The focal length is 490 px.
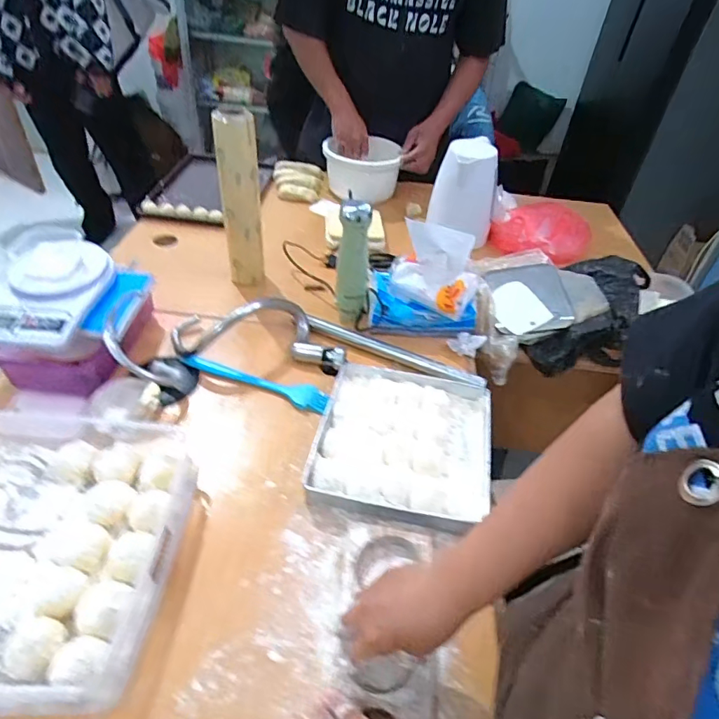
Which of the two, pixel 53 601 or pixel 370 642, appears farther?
pixel 53 601

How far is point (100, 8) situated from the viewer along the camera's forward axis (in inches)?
61.32

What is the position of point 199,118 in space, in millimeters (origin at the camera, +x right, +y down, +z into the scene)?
(-743, -1129, 2290)

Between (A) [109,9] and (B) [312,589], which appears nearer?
(B) [312,589]

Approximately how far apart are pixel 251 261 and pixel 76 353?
0.34m

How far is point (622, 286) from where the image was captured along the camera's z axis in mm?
867

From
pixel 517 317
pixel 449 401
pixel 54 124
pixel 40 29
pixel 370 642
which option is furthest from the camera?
pixel 54 124

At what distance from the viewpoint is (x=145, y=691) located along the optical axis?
46.5 cm

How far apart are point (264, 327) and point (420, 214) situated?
60.9cm

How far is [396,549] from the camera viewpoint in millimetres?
578

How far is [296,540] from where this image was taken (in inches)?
22.92

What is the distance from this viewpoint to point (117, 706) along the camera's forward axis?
455 millimetres

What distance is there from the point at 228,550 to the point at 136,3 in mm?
2145

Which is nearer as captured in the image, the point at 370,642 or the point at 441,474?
the point at 370,642

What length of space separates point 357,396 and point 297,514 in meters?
0.19

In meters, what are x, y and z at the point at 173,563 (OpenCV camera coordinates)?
(-0.200, 0.220, 0.545)

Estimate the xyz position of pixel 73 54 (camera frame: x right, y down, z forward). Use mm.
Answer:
(-900, -965, 1562)

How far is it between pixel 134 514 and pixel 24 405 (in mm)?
270

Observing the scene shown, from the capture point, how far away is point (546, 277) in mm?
908

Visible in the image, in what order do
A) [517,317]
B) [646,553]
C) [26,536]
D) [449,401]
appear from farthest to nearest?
[517,317] → [449,401] → [26,536] → [646,553]

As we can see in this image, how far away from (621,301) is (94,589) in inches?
34.16

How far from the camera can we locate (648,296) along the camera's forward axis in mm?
966

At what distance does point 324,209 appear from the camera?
3.800 ft
